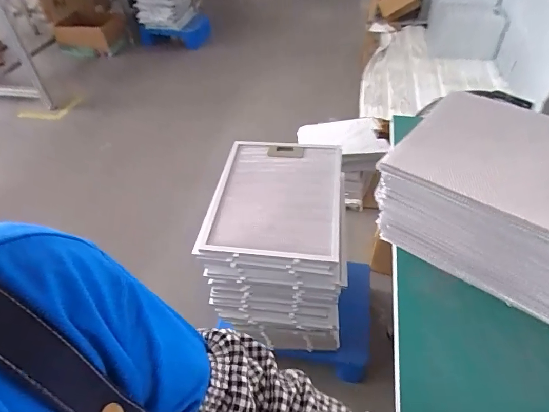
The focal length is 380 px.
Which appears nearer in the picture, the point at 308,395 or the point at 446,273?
the point at 308,395

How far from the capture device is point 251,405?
1.117 feet

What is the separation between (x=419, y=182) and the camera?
506 millimetres

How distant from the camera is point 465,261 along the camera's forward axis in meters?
0.52

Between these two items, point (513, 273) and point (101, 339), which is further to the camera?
point (513, 273)

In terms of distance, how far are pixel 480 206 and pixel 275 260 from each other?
0.36 metres

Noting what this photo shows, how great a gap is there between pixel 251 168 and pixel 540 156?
1.927 feet

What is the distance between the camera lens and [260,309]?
0.84 metres

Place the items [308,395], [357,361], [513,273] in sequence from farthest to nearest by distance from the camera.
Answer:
[357,361] → [513,273] → [308,395]

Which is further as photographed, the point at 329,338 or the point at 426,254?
the point at 329,338

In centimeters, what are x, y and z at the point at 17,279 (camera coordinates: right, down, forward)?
(-13.8, 4.0, 20.4)

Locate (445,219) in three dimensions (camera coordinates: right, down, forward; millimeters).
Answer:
(225, 17, 500)

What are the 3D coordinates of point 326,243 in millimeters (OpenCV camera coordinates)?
(96, 70, 705)

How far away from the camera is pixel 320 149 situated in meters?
0.95

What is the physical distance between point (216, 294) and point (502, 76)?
224.4 centimetres

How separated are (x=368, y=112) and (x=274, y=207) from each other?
1.76m

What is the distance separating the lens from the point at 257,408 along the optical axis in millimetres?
363

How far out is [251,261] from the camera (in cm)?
71.4

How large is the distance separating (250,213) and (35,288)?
2.004 ft

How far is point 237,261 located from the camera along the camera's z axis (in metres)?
0.72

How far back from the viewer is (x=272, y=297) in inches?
31.81

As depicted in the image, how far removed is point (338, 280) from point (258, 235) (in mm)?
177

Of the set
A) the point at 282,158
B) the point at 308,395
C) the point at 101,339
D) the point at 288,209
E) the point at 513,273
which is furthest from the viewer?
the point at 282,158
